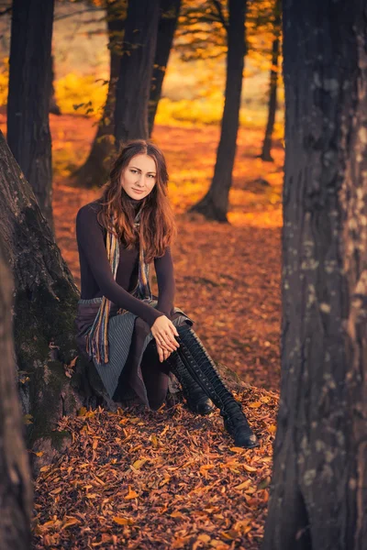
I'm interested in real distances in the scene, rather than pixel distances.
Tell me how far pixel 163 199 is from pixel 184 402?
1.47 m

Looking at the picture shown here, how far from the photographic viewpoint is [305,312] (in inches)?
102

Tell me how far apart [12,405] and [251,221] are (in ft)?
41.2

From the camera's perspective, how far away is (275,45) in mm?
16281

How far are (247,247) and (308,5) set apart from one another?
10.2m

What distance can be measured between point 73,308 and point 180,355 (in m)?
1.05

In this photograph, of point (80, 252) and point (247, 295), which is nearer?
point (80, 252)

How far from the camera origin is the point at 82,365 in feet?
15.0

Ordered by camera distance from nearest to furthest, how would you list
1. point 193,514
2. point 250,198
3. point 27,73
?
point 193,514
point 27,73
point 250,198

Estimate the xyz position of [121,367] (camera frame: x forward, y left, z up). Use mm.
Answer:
(4168, 407, -606)

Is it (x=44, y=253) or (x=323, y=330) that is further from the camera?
(x=44, y=253)

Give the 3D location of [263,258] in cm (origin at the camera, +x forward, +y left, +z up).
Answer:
(1206, -153, 31)

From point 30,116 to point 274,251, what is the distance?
6.59 metres

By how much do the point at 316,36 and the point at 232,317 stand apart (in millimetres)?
7131

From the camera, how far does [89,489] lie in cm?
379

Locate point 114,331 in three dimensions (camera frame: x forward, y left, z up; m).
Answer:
(4.24, 0.46, -0.38)

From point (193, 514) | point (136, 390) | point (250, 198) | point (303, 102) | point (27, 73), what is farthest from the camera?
point (250, 198)

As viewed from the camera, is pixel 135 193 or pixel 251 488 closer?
pixel 251 488

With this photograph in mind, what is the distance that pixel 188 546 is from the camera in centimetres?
316

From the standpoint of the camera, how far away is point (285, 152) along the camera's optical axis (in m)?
2.62

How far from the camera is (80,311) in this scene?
4.46 metres

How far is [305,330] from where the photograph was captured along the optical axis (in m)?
2.61

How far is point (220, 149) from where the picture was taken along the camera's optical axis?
45.0 ft
